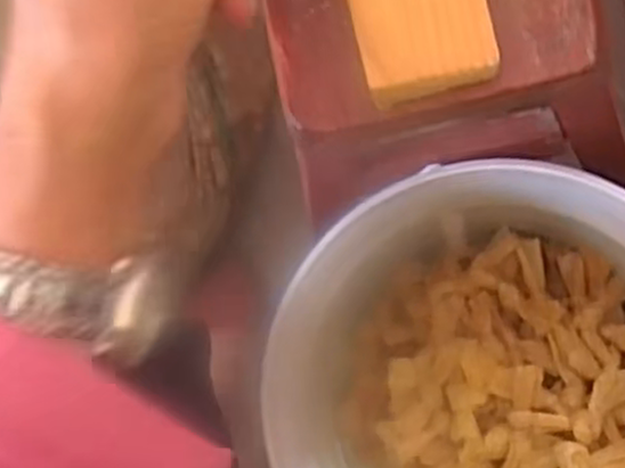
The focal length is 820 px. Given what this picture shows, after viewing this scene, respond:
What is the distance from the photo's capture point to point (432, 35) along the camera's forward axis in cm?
28.2

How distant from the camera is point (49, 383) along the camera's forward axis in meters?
0.226

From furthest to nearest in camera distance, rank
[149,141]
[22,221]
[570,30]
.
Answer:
1. [570,30]
2. [149,141]
3. [22,221]

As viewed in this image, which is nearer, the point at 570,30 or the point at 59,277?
the point at 59,277

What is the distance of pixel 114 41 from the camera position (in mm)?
225

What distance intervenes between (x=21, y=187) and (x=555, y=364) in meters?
0.406

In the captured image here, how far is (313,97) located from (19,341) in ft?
0.461

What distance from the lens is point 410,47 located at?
282 mm

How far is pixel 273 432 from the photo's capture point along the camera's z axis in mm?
460

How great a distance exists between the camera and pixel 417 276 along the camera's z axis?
59.9cm

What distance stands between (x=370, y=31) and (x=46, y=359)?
0.150 m

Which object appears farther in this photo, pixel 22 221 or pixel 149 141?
pixel 149 141

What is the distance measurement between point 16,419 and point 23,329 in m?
0.024

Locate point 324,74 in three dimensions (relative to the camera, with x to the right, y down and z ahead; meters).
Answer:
(0.005, -0.057, 0.308)

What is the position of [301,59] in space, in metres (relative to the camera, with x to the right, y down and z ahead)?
(-0.003, -0.063, 0.311)

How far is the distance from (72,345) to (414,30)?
151 millimetres

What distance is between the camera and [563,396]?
20.72 inches

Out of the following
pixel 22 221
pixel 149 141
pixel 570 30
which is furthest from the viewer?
pixel 570 30

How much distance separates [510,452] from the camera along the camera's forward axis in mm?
510

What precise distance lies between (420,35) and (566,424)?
302mm

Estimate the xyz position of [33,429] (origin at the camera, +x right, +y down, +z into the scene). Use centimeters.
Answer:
(-7.5, 5.3, 22.2)

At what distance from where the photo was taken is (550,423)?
1.622 ft

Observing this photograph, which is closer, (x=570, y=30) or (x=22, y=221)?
(x=22, y=221)
